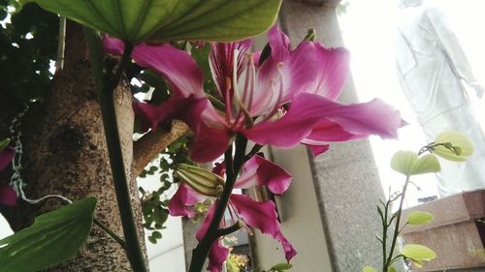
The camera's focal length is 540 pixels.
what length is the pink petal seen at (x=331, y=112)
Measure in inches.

2.5 inches

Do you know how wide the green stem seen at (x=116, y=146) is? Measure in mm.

5 millimetres

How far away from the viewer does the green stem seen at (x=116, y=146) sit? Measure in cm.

21.9 centimetres

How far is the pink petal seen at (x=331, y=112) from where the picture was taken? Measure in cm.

21.7 centimetres

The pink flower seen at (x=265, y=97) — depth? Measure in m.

0.246 metres

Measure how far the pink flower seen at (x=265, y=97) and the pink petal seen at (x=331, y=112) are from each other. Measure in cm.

3.9 centimetres

